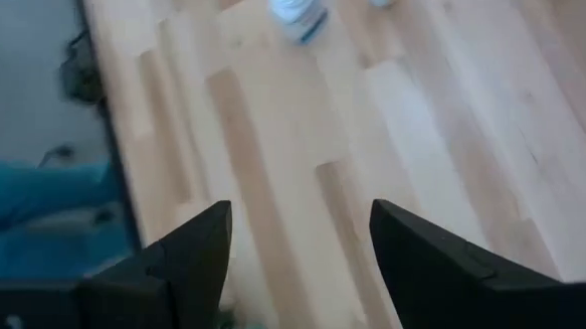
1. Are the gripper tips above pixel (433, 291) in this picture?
yes
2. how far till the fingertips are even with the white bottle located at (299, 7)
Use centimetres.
24.4 centimetres
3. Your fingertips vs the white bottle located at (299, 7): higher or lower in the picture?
lower
